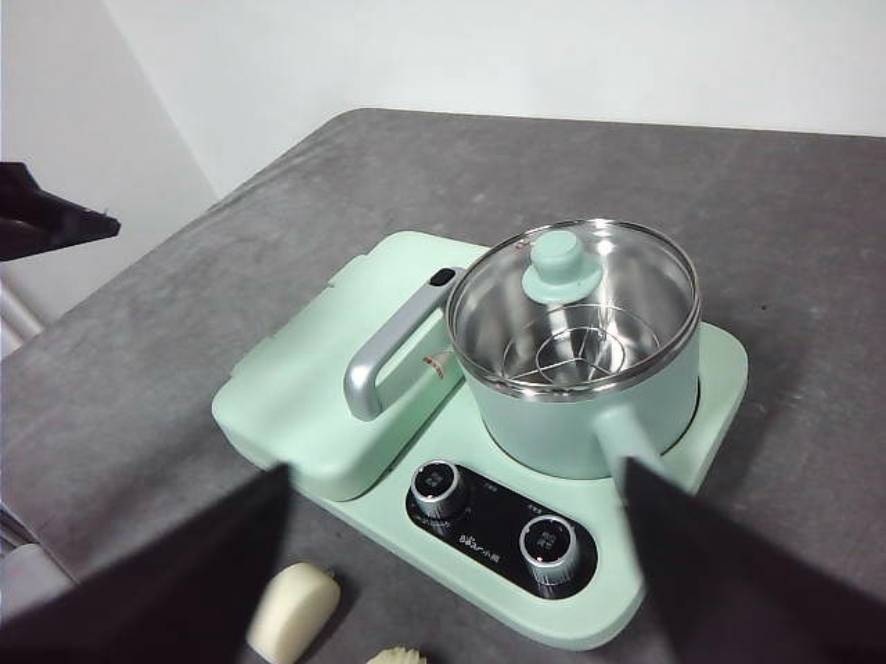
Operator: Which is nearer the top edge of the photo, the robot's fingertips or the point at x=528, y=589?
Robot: the robot's fingertips
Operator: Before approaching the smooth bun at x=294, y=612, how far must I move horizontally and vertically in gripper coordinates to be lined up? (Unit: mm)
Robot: left: 104, down: 246
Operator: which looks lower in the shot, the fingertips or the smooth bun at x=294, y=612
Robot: the smooth bun at x=294, y=612
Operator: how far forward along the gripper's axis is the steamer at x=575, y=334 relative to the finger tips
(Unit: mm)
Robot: 281
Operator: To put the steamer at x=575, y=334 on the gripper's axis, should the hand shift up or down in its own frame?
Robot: down
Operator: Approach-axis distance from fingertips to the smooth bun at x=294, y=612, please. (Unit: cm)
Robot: 20.9
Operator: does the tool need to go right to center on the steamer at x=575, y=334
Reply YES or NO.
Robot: YES
